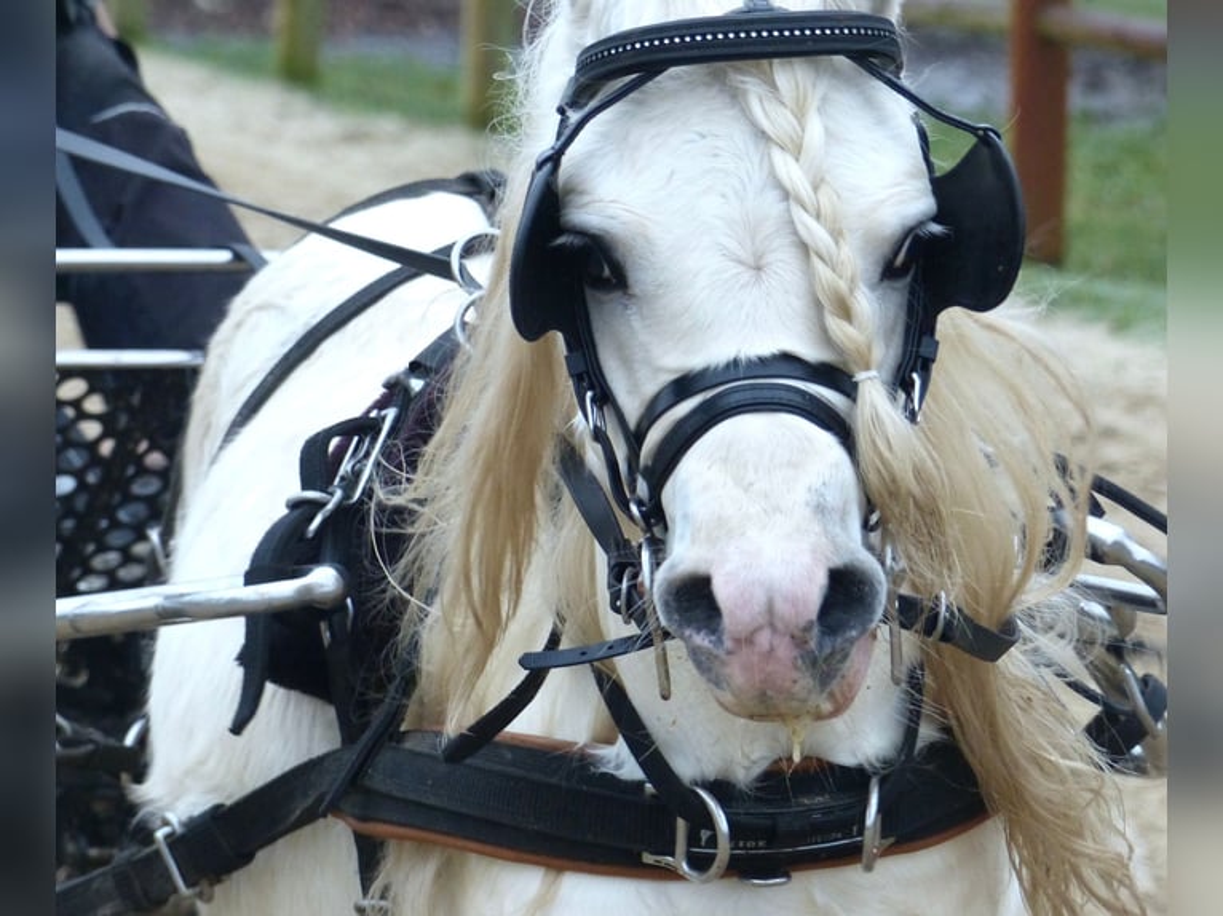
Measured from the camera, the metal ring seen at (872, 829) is 200cm away.
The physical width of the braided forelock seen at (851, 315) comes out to 3cm.
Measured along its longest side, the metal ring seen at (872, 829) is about 7cm.
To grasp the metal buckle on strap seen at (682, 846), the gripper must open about 5cm.
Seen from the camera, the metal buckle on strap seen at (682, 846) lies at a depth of 201cm.
